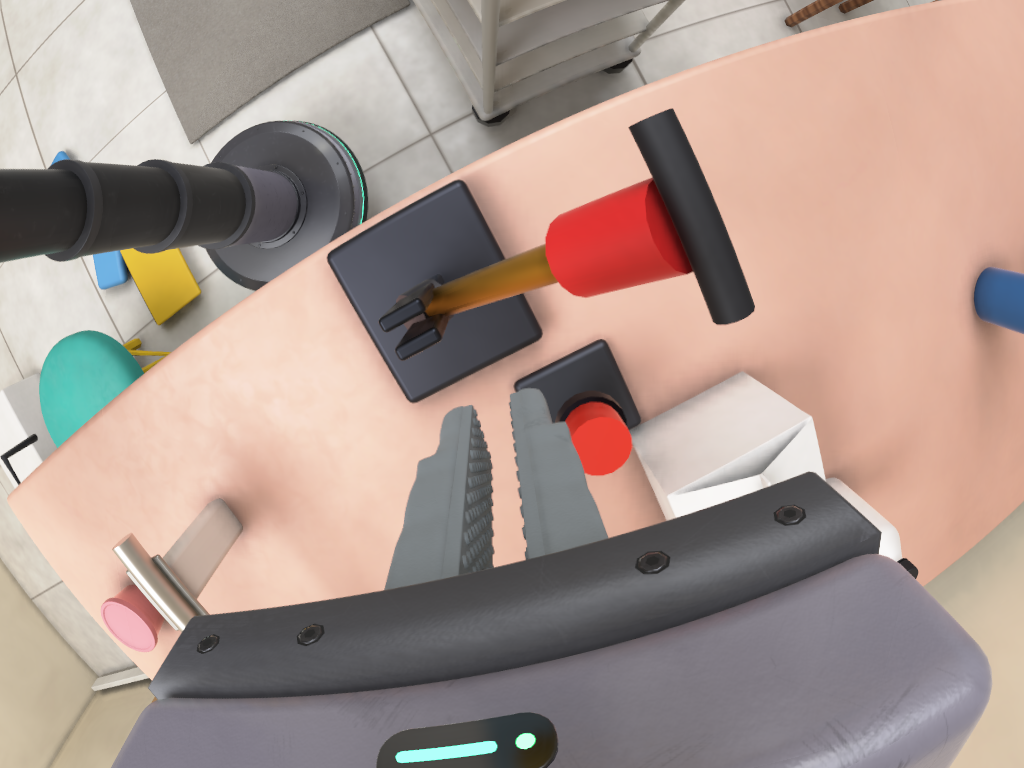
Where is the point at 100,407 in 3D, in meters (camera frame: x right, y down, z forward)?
(-0.975, 0.056, 0.968)

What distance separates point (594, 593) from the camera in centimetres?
6.3

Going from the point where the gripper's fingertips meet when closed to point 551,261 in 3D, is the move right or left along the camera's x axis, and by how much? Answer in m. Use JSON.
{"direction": "right", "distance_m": 0.023}

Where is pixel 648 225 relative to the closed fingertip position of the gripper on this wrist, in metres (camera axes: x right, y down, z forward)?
(0.057, -0.078, 0.007)

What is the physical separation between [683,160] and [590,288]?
3.00 inches

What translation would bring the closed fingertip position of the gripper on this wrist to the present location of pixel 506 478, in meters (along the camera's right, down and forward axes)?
(-0.001, 0.081, 0.347)

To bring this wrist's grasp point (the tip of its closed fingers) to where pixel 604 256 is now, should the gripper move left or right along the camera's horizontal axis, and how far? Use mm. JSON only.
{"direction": "right", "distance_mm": 43}

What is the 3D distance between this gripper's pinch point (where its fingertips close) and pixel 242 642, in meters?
0.126

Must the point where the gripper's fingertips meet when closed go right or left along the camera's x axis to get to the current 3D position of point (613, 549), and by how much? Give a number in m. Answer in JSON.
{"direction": "right", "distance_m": 0.018}

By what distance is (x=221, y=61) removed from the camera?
45.02 inches

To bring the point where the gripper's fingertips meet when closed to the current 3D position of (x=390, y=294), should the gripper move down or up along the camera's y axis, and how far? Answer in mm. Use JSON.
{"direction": "up", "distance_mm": 93}

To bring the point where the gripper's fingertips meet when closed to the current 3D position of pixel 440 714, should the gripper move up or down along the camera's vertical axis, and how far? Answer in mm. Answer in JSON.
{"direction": "down", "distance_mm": 20}

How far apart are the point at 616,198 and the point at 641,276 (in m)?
0.035

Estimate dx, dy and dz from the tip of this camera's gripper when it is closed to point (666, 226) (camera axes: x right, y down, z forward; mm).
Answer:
(67, -80, 15)

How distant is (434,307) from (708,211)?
0.207 m

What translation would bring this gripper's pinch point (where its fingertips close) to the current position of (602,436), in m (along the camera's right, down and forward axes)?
(0.076, 0.026, 0.222)

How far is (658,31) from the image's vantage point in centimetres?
120.5

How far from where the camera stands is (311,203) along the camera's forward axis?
1067 millimetres

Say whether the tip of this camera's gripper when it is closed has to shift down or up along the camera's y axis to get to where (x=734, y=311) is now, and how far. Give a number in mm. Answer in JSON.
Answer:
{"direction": "up", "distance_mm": 46}

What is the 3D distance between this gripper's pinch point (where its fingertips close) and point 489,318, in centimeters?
27.5
